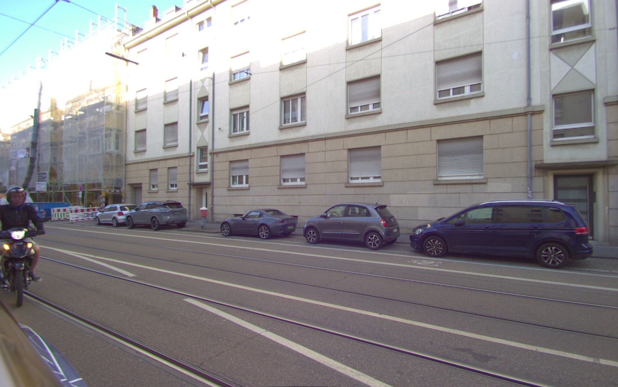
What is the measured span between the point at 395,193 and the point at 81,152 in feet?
90.6

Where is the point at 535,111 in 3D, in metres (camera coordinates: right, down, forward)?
(8.21, -2.81, 11.41)

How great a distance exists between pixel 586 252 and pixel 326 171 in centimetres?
1044

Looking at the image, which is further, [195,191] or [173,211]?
[195,191]

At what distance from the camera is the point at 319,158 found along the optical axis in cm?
1643

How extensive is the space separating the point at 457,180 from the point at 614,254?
503 centimetres

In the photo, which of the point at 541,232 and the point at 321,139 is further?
the point at 321,139

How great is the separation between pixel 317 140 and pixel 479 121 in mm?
7373

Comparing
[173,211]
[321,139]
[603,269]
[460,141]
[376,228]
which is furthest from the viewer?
[173,211]

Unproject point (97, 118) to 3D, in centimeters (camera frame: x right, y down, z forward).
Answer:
(-1717, -591, 2664)

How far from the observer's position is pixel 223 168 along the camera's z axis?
2046cm

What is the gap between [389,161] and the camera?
47.1 feet

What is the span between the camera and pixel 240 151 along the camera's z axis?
775 inches

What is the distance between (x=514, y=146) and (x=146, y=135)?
2479cm

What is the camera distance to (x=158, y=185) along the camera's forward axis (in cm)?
2449

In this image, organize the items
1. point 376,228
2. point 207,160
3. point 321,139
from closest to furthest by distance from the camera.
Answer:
point 376,228
point 321,139
point 207,160

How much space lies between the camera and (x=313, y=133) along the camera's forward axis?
54.8 ft

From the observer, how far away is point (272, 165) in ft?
59.7

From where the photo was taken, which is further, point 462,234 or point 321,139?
point 321,139

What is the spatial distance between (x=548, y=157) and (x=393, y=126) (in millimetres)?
5713

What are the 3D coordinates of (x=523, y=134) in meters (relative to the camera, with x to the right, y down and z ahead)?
(7.93, -2.02, 11.59)

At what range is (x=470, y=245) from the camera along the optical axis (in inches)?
352

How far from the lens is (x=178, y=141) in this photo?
2332 cm
